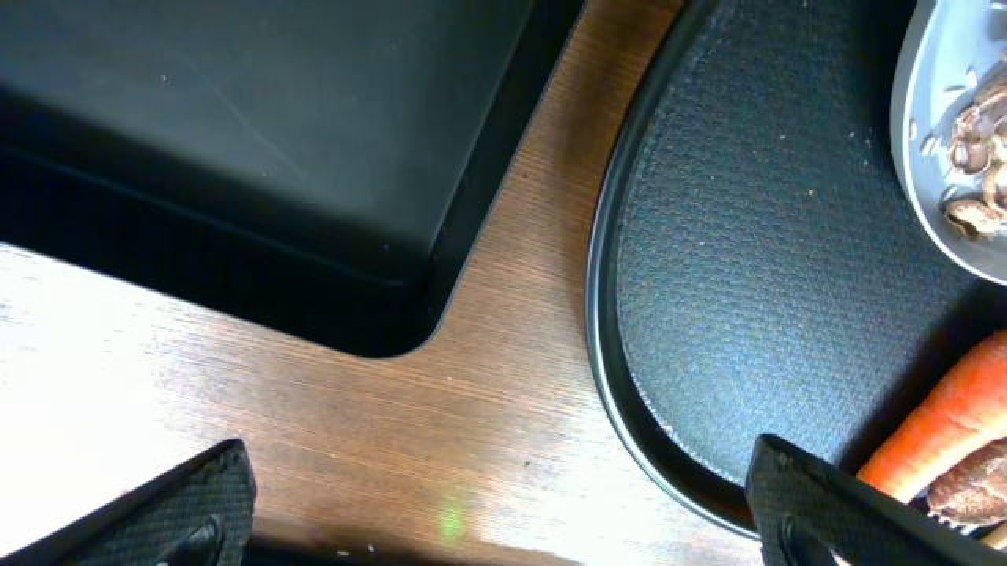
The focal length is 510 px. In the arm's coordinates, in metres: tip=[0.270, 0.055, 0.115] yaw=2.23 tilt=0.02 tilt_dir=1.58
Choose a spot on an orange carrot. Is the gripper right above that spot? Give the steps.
Orange carrot: pixel (955, 423)
Spot straight below the gripper: (499, 228)
Error right in the picture ≈ 0.210 m
Error up in the picture ≈ -0.088 m
Picture right, in the arm's axes = (cos(yaw), sin(yaw)) = (cos(2.23), sin(2.23)) = (-0.612, 0.790)
Picture up, in the arm's axes = (-sin(yaw), cos(yaw)) = (-0.790, -0.612)
Move = error right × picture right + error up × picture up = 0.210 × (-0.612, 0.790) + (-0.088) × (-0.790, -0.612) = (-0.059, 0.220) m
Goal = tip + move = (0.270, 0.055) + (-0.059, 0.220) = (0.211, 0.275) m
Distance to move = √((-0.059)² + 0.220²) = 0.228 m
Lined up (within 0.02 m)? 0.228 ≥ 0.02, so no
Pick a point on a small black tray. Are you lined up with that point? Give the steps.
Small black tray: pixel (260, 143)
Spot straight below the gripper: (499, 228)
Error right in the picture ≈ -0.088 m
Error up in the picture ≈ 0.035 m
Picture right, in the arm's axes = (cos(yaw), sin(yaw)) = (cos(2.23), sin(2.23)) = (-0.612, 0.790)
Picture up, in the arm's axes = (-sin(yaw), cos(yaw)) = (-0.790, -0.612)
Move = error right × picture right + error up × picture up = -0.088 × (-0.612, 0.790) + 0.035 × (-0.790, -0.612) = (0.026, -0.091) m
Goal = tip + move = (0.270, 0.055) + (0.026, -0.091) = (0.296, -0.036) m
Distance to move = √(0.026² + (-0.091)²) = 0.095 m
Lined up (within 0.02 m)? 0.095 ≥ 0.02, so no
